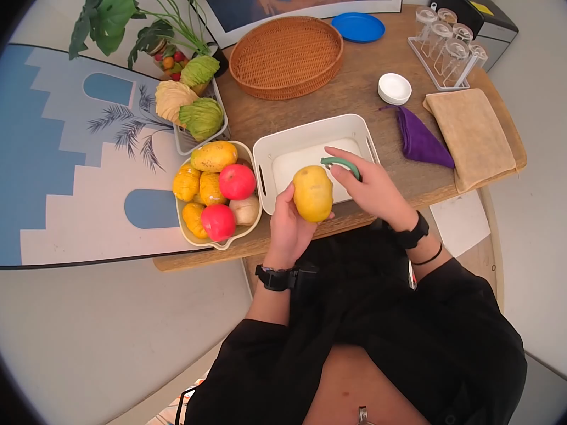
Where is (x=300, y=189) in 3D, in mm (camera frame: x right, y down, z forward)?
(25, -35, 321)

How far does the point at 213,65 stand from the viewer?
465mm

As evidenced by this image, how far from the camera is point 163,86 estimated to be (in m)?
0.43

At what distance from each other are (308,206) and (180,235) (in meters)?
0.33

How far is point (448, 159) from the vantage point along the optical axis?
16.25 inches

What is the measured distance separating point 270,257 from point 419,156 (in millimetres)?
412

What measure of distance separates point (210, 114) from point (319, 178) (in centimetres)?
29.5

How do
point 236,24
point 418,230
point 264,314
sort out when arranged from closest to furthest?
point 418,230 → point 264,314 → point 236,24

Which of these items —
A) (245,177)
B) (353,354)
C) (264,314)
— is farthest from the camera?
(245,177)

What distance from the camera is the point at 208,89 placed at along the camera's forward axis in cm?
61.8

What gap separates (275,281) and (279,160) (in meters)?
0.30

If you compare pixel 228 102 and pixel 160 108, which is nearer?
pixel 160 108

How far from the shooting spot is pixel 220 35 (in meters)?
0.56

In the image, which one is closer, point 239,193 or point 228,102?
point 239,193

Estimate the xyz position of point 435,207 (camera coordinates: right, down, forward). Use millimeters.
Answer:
(927, -25, 1110)

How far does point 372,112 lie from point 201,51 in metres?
0.55

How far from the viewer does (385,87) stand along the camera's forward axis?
0.44 meters

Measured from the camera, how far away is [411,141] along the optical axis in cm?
43.4

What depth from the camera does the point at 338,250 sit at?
23.72 inches

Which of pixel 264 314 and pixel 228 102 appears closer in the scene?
pixel 264 314

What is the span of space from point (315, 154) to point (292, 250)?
271mm

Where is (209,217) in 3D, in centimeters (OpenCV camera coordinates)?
(-15.1, 1.1, 42.7)

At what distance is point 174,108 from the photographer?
0.45 m
